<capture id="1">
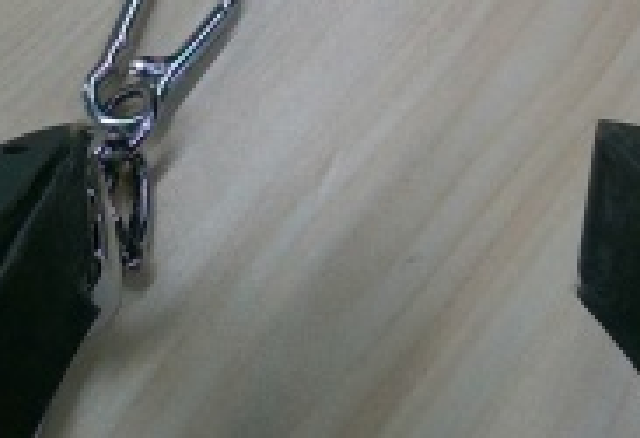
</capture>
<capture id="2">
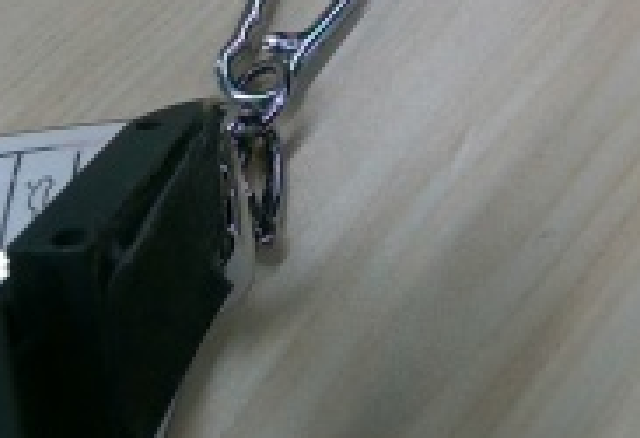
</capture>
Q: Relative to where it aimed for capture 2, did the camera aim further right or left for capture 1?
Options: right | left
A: right
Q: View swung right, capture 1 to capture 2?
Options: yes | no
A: no
